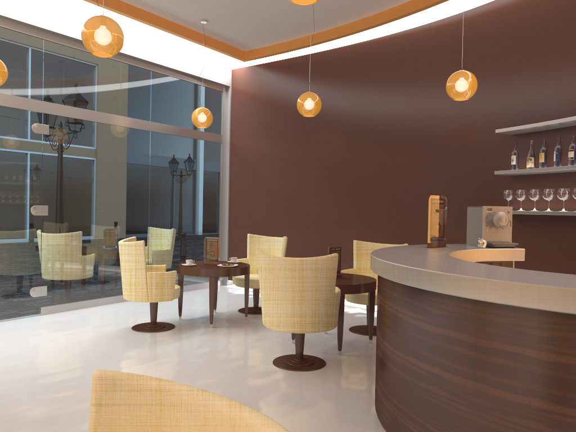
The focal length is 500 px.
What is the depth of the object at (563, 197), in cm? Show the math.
Edge pixels: (563, 188), (563, 211)
True size ≈ 22.7 cm
Size in pixels = 211 - 188 = 23 px
Depth = focal length * true size / size in pixels = 500 * 22.7 / 23 = 493.5 cm
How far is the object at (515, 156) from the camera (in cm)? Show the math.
Edge pixels: (515, 143), (515, 169)
True size ≈ 28.2 cm
Size in pixels = 169 - 143 = 26 px
Depth = focal length * true size / size in pixels = 500 * 28.2 / 26 = 542.3 cm
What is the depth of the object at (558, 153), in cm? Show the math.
Edge pixels: (557, 138), (557, 166)
True size ≈ 27.7 cm
Size in pixels = 166 - 138 = 28 px
Depth = focal length * true size / size in pixels = 500 * 27.7 / 28 = 494.6 cm
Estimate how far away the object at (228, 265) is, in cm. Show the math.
Edge pixels: (217, 265), (238, 265)
True size ≈ 25.0 cm
Size in pixels = 238 - 217 = 21 px
Depth = focal length * true size / size in pixels = 500 * 25.0 / 21 = 595.2 cm
